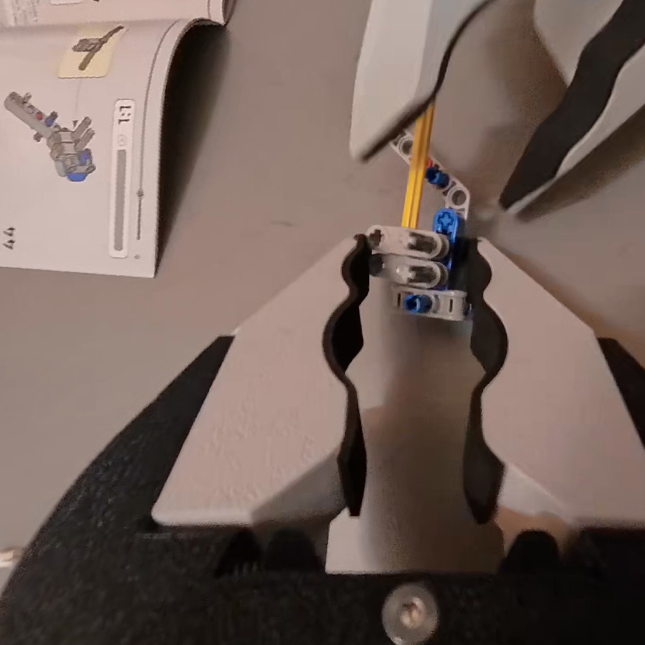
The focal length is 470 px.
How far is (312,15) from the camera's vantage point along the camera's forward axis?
0.681ft

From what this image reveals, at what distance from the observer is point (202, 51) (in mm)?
226

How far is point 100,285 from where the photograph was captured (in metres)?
0.212

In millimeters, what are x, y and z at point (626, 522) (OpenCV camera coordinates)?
(41, 27, 58)

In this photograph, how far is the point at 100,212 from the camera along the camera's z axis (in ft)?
0.691

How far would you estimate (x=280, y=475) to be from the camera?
0.073 metres

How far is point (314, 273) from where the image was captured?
0.118 meters

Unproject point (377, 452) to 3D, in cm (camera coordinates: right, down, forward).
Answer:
(1.9, 4.1, 15.3)

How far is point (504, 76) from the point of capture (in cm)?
16.5

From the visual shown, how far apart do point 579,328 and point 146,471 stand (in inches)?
3.21

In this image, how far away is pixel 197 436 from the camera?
8.1 cm

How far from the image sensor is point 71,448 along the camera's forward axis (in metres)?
0.197

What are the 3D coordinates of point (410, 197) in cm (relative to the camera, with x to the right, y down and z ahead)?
(2.6, -3.6, 12.8)
